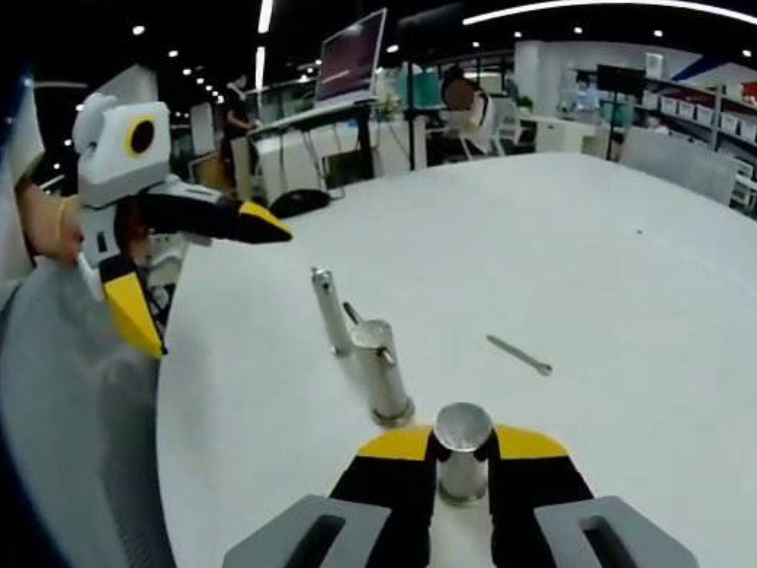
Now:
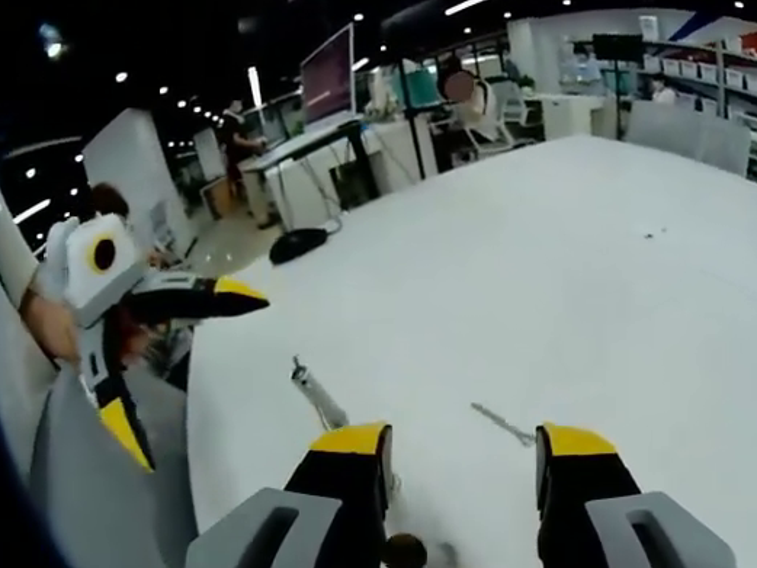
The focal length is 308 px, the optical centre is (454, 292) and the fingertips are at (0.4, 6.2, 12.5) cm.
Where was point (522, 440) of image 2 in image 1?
[539, 370]
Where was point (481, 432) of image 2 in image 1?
[497, 360]
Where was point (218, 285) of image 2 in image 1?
[244, 206]
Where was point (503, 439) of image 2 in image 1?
[520, 367]
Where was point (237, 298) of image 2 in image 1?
[261, 224]
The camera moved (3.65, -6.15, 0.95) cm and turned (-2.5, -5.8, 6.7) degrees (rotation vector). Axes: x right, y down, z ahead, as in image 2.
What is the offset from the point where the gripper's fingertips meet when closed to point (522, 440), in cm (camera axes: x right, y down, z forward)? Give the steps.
Same point in image 1: (539, 370)
Lens distortion: too large to triangulate
Depth by eye ≈ 18.1 cm
Right of the camera ≈ 4.4 cm
Down from the camera ≈ 9.7 cm
From the fingertips = (right, down, depth) - fingertips = (4.4, 9.7, 18.1) - (0.4, 6.2, 12.5) = (4.0, 3.5, 5.6) cm
Would closing now pinch that exact spot? no
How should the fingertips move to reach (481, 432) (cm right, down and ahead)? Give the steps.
Same point in image 1: (497, 360)
Lens distortion: too large to triangulate
Depth by eye ≈ 19.2 cm
Right of the camera ≈ 1.8 cm
Down from the camera ≈ 9.4 cm
From the fingertips = (right, down, depth) - fingertips = (1.8, 9.4, 19.2) - (0.4, 6.2, 12.5) = (1.4, 3.2, 6.7) cm
Would closing now pinch that exact spot? no
